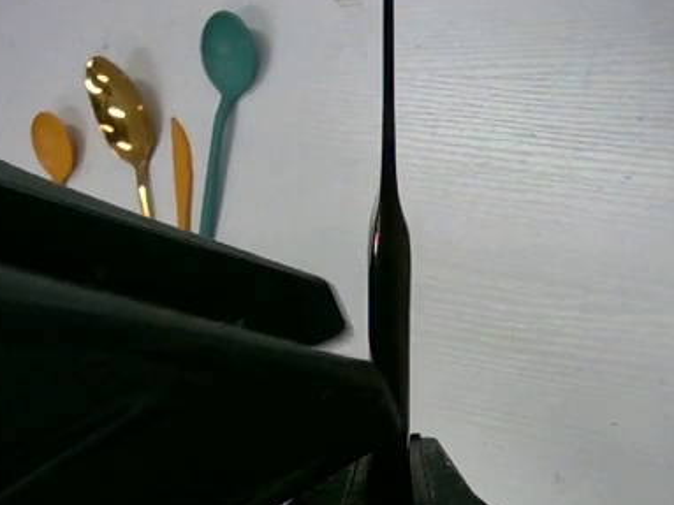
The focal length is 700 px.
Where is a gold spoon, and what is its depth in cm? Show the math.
Position in the image: (115, 97)
Endpoints: (110, 143), (154, 121)
Span in pixels = √((154 - 110)² + (143 - 121)²) = 49 px
Real span ≈ 3.2 cm
Depth = focal length × real span / span in pixels = 700 × 3.2 / 49 = 45.7 cm
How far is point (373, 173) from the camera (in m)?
0.363
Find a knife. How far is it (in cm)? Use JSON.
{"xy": [388, 270], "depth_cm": 11.0}
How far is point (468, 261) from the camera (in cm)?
33.9
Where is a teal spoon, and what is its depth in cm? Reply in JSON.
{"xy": [227, 57], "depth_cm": 39.2}
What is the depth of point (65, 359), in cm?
8.3
